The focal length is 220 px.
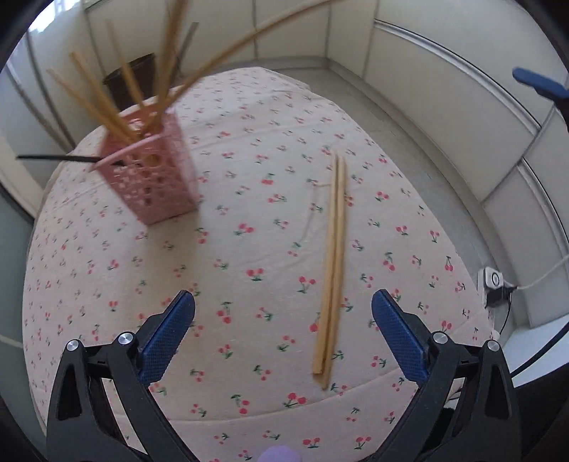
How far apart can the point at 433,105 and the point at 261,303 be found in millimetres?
756

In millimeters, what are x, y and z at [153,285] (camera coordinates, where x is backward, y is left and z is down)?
(-172, 121, 49)

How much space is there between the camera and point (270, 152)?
0.252 metres

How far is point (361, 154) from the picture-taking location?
25.6cm

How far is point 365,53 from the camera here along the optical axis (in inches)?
25.94

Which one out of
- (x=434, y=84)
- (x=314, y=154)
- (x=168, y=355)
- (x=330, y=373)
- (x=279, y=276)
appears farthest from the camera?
(x=434, y=84)

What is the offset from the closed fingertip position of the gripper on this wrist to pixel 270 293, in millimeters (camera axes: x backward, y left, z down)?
(-42, 11, 15)

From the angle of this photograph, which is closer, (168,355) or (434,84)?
(168,355)

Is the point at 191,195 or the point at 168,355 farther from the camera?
the point at 191,195

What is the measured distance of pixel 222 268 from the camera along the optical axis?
18.2 cm

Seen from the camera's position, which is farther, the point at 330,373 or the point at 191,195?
the point at 191,195

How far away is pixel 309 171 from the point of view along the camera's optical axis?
237 mm

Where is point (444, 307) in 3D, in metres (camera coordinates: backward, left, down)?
(-0.161, -0.154, 0.073)

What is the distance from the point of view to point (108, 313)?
15.3 cm

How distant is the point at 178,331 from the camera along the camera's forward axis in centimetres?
8.6

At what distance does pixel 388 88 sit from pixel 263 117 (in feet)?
2.294

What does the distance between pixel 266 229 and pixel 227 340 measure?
0.104m

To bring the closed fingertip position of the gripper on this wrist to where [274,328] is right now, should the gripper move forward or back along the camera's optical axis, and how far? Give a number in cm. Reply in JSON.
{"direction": "forward", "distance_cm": 2.8}

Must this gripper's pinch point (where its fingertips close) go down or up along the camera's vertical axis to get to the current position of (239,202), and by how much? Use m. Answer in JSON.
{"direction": "up", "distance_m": 0.064}

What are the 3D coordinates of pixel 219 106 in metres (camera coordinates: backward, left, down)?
(-0.301, 0.104, -0.203)

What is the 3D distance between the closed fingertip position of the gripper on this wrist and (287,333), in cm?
5.1

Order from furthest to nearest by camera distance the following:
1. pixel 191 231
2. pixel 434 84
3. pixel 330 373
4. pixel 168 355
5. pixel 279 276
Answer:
pixel 434 84
pixel 191 231
pixel 279 276
pixel 330 373
pixel 168 355

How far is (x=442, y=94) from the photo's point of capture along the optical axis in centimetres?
43.9

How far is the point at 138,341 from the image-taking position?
0.062 m

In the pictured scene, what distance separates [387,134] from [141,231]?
32.41 inches

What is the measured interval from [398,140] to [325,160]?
0.634 meters

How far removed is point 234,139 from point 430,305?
0.971 ft
